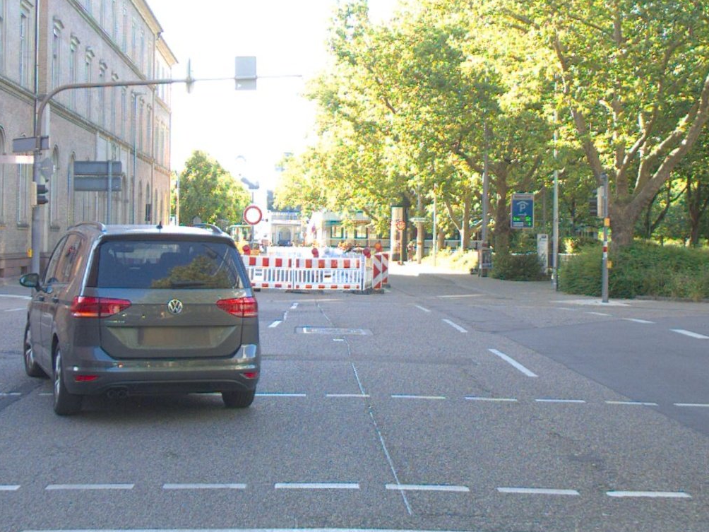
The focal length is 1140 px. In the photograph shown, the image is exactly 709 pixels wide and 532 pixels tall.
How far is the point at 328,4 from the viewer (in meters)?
53.9

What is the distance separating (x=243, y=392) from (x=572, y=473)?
2915 mm

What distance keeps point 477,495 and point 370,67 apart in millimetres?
47210

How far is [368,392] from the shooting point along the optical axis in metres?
11.4

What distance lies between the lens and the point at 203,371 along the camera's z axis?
9.17 metres

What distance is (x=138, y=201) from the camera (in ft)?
194

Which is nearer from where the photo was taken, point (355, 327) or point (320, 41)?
point (355, 327)

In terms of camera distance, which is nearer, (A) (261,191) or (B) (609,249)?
(B) (609,249)

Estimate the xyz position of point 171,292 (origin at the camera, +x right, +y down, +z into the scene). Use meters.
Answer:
(-1.47, 0.20, 9.17)

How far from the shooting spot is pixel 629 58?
32.6m

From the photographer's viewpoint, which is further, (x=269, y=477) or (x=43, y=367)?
(x=43, y=367)

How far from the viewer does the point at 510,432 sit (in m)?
9.27

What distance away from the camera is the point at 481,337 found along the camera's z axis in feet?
59.8

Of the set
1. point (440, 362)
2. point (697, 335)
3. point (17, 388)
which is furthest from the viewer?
point (697, 335)

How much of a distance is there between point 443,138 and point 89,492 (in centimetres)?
4403

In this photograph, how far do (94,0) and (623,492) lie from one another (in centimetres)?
4418

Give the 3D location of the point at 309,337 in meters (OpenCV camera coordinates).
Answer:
(-0.68, 1.03, 17.27)

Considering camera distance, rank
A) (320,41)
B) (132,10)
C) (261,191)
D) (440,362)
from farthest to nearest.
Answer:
(132,10), (320,41), (261,191), (440,362)

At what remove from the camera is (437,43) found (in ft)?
158

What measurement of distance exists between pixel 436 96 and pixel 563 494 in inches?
1698

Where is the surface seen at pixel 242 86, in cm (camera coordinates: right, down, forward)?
(-298, -455, 3017)

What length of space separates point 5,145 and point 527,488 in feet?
99.3

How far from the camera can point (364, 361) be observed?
14.0 m
